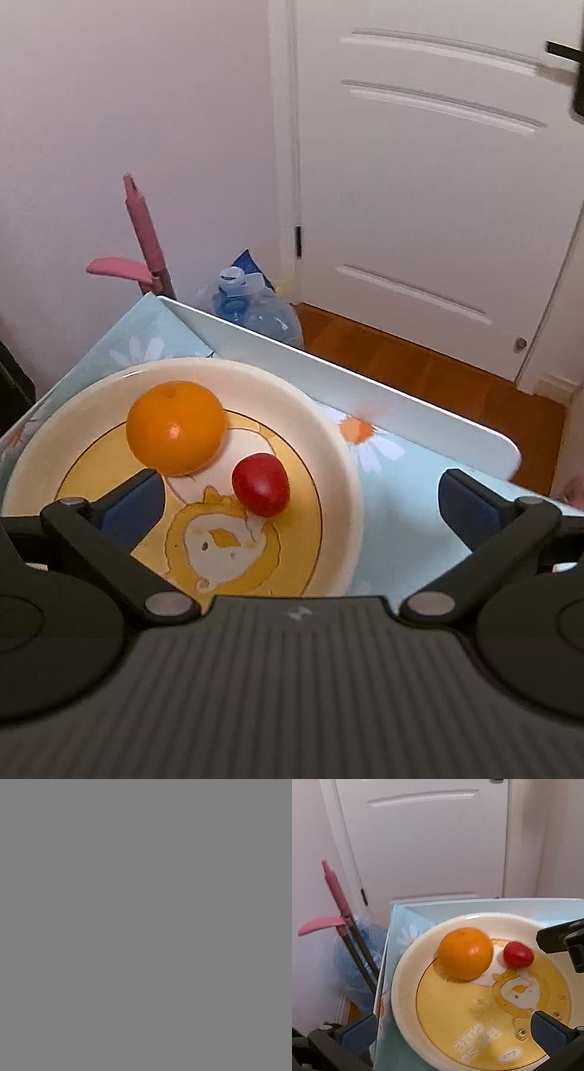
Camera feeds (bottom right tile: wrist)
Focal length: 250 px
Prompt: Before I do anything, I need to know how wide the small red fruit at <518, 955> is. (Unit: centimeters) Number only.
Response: 3.4

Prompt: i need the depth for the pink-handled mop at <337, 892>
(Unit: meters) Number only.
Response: 0.385

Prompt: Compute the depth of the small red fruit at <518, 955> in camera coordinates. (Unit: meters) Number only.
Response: 0.260

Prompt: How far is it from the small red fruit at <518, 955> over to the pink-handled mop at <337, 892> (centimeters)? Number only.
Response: 31.7

